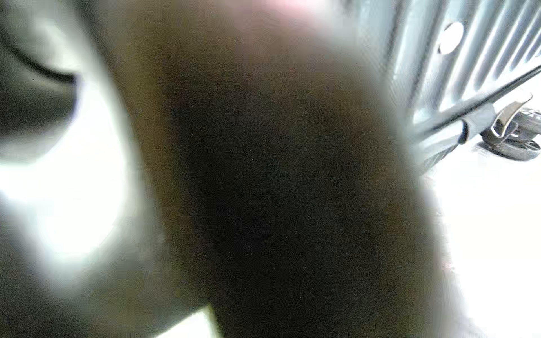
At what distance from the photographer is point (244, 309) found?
0.06 metres

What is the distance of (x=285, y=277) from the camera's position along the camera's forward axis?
71mm

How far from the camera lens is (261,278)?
0.238ft

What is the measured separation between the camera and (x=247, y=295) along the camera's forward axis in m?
0.07

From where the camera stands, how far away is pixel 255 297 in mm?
70

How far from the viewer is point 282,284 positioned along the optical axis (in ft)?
0.23

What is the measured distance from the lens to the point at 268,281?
71 mm

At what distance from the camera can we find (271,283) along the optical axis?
2.80 inches
